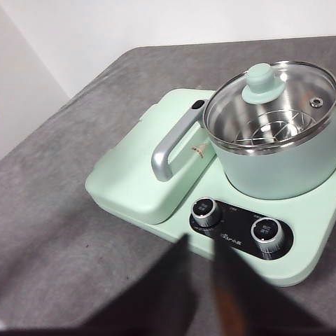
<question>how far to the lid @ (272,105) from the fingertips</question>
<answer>0.264 m</answer>
